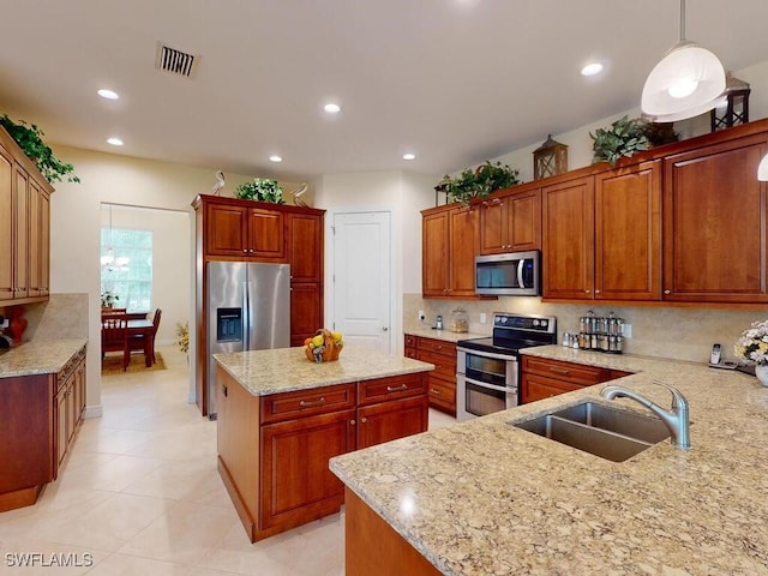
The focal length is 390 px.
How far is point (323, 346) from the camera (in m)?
2.660
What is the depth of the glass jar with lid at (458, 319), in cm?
468.4
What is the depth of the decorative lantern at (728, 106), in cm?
250.4
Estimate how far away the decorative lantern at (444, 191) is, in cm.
487.3
